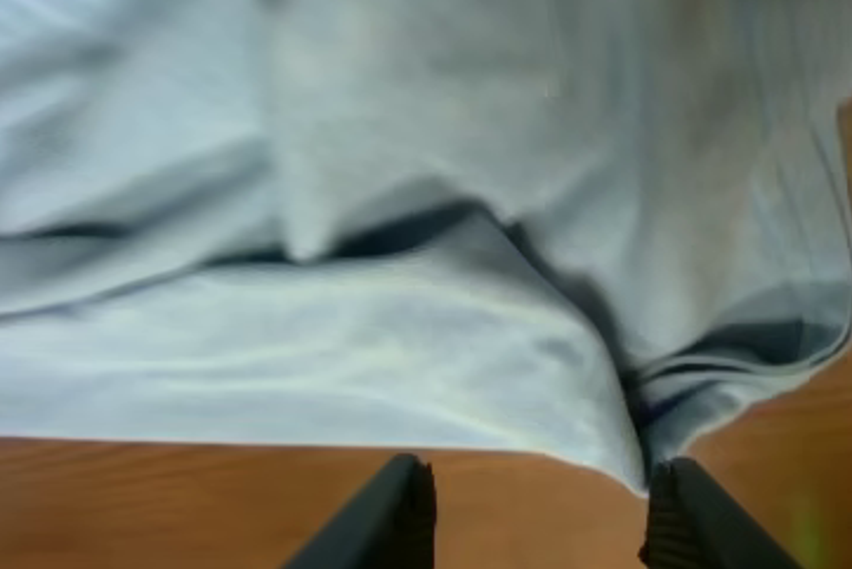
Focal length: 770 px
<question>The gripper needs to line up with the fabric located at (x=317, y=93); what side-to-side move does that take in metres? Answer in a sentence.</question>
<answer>That's 0.048 meters to the left.</answer>
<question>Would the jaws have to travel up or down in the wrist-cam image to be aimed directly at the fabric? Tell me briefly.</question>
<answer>Up.</answer>
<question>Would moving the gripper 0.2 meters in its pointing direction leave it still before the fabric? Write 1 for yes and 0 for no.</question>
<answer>0</answer>
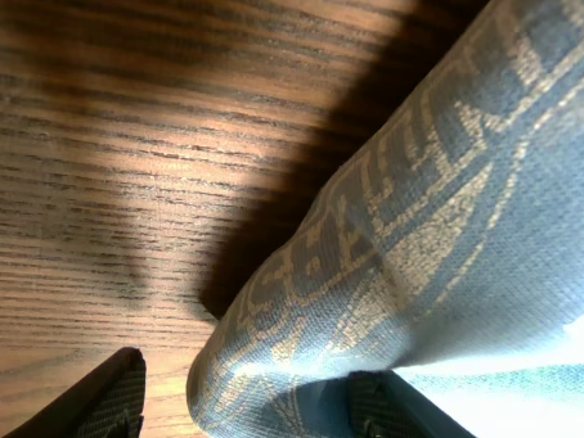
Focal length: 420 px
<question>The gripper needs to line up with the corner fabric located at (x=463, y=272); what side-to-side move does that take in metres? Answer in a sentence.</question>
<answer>That's 0.039 meters to the right.</answer>
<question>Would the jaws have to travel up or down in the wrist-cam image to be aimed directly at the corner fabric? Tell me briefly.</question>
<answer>Up.</answer>
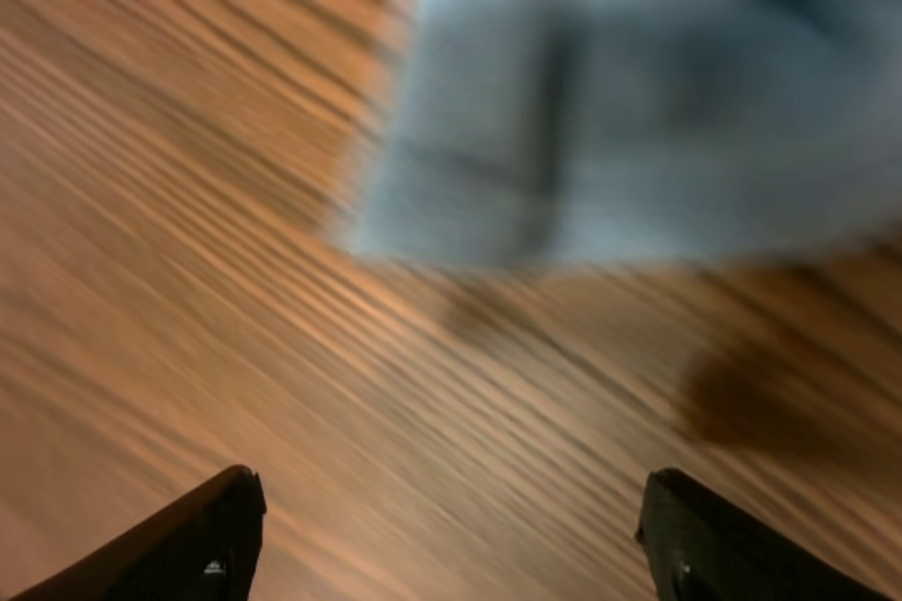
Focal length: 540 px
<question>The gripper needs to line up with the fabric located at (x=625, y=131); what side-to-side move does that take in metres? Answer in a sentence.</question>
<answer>That's 0.030 meters to the right.</answer>
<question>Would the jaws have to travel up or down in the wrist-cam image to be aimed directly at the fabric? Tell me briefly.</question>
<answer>Up.</answer>
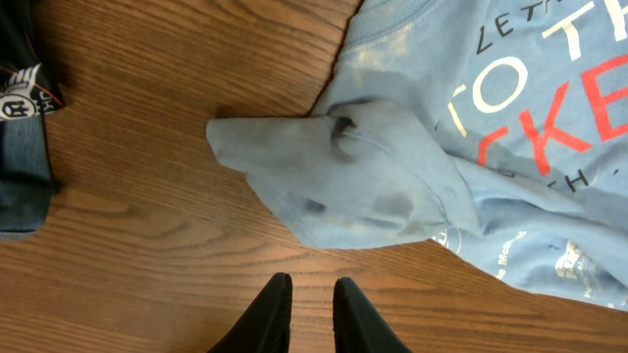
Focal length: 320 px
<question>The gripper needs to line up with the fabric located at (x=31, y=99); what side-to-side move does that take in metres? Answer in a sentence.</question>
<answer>That's 0.152 meters to the left.</answer>
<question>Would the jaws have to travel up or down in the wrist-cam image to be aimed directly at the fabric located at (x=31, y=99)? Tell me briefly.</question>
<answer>Up.</answer>
